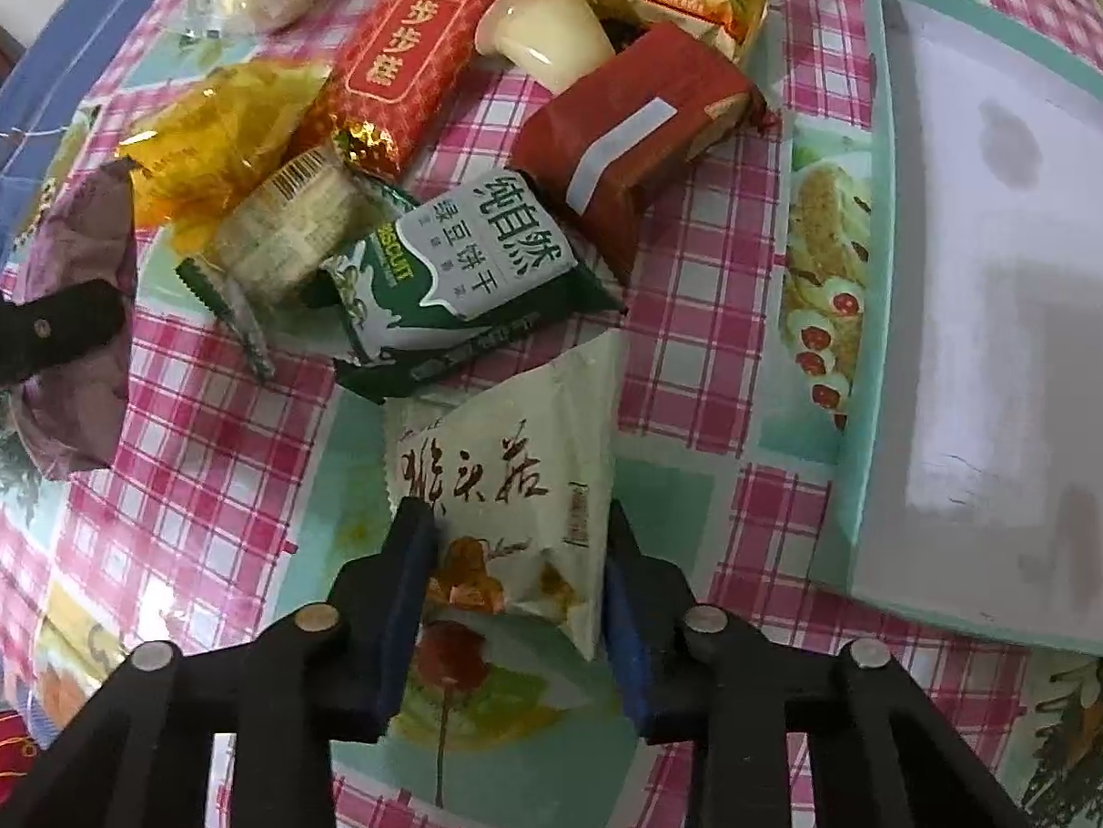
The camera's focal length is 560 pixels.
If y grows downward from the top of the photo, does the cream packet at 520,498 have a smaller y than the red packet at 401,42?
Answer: no
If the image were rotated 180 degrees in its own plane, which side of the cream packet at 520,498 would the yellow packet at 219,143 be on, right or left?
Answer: right
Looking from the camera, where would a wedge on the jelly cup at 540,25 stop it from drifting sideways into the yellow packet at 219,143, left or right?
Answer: left
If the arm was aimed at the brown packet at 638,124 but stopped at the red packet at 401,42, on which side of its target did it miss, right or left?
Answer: left
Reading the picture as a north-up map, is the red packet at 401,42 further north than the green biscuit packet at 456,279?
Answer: yes
